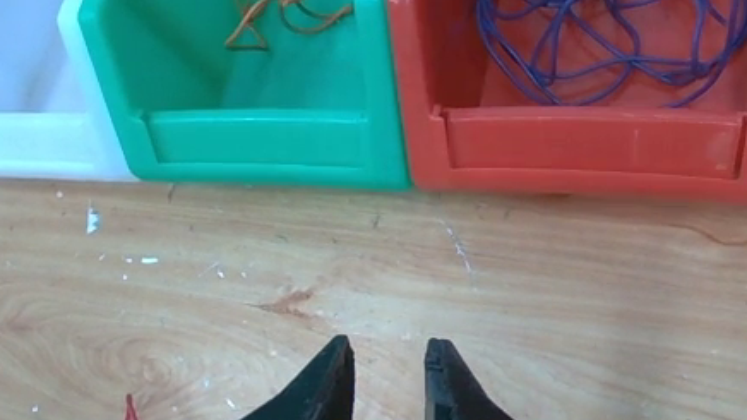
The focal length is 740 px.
<question>Still short of the white bin at column 7, row 138 after the jaws advance 0.072 m straight ahead?
[1] No
[2] Yes</question>
<answer>[2] Yes</answer>
<question>Relative to the gripper, how far over to the left or right is the white bin at column 7, row 138?
[1] 0.173 m to the left
[2] 0.173 m to the right</question>
<answer>[1] 0.173 m to the left</answer>
